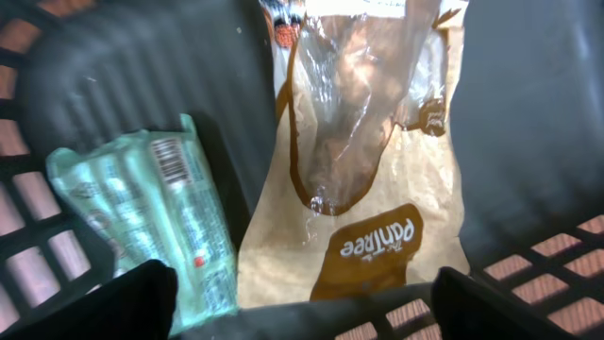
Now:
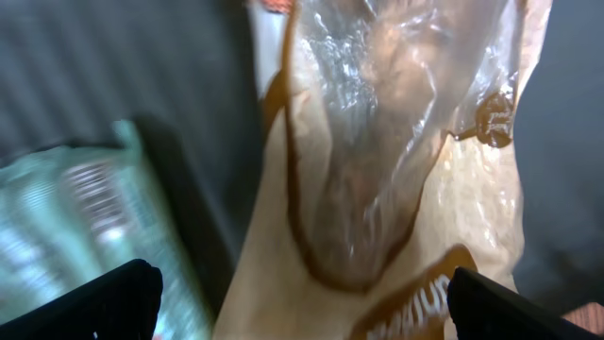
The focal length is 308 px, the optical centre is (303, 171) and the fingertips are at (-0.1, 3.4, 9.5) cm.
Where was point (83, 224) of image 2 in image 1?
[159, 177]
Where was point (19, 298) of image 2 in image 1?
[117, 222]
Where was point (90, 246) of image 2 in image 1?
[162, 191]
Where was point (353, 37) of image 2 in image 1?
[327, 61]
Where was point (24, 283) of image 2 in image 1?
[121, 213]
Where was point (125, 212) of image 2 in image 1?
[184, 170]
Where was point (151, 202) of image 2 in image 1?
[200, 165]
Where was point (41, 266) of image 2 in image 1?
[132, 204]
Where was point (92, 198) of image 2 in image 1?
[166, 161]
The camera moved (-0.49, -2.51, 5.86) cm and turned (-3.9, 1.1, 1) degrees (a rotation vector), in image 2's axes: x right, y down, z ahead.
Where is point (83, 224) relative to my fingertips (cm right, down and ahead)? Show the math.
In image 1: (159, 177)
Lens distortion: small
Without the rotation = (159, 177) rotated by (3.9, -1.1, -1) degrees = (152, 159)
Parallax in x = 152 - 83 = 69 px
Pixels from centre = 152 - 303 = -151 px
Depth = (focal length * move right - pixels from centre * move ahead) / parallax = (308 * (-0.49) - (-151) * 5.86) / 69 = (-150.92 - (-884.86)) / 69 = 733.94 / 69 = 10.6 cm
Right of the camera = (x - centre x) * depth / focal length = (83 - 303) * 10.6 / 308 = -7.6 cm
Down from the camera = (y - centre y) * depth / focal length = (224 - 171) * 10.6 / 308 = 1.8 cm
From the fingertips = (right, down, depth) - fingertips = (-7.6, 1.8, 10.6) - (-0.1, 3.4, 9.5) = (-7.5, -1.6, 1.1) cm
If I closed now, would that point be between the fingertips? no
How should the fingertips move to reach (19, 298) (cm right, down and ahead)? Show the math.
In image 1: (117, 222)
Lens distortion: small
Without the rotation = (117, 222) rotated by (3.9, -1.1, -1) degrees = (111, 204)
Parallax in y = 204 - 298 = -94 px
Pixels from centre = 204 - 171 = 33 px
Depth = (focal length * move down - pixels from centre * move ahead) / parallax = (308 * (-2.51) - 33 * 5.86) / (-94) = (-773.08 - 193.38) / (-94) = -966.46 / (-94) = 10.3 cm
Right of the camera = (x - centre x) * depth / focal length = (19 - 303) * 10.3 / 308 = -9.5 cm
Down from the camera = (y - centre y) * depth / focal length = (298 - 171) * 10.3 / 308 = 4.2 cm
From the fingertips = (right, down, depth) - fingertips = (-9.5, 4.2, 10.3) - (-0.1, 3.4, 9.5) = (-9.4, 0.8, 0.8) cm
If I closed now, would that point be between the fingertips? no
